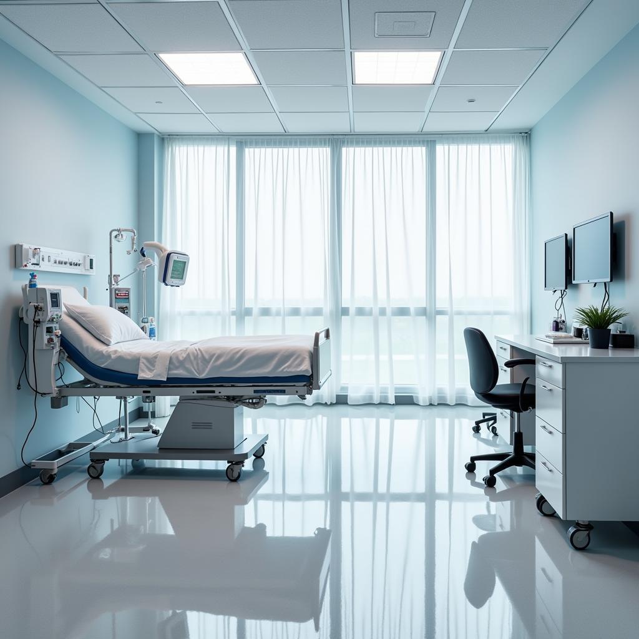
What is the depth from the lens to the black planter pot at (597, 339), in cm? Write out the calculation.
Edge pixels: (588, 337), (610, 337)
True span across the line of sight: about 12.7 cm
Apparent span = 610 - 588 = 22 px
Focal length: about 550 px
Distance from the camera = focal length * true span / apparent span = 550 * 12.7 / 22 = 317.5 cm
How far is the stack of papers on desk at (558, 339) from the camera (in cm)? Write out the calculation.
Edge pixels: (535, 339), (586, 339)
True span across the line of sight: about 32.9 cm
Apparent span = 586 - 535 = 51 px
Distance from the camera = focal length * true span / apparent span = 550 * 32.9 / 51 = 354.8 cm
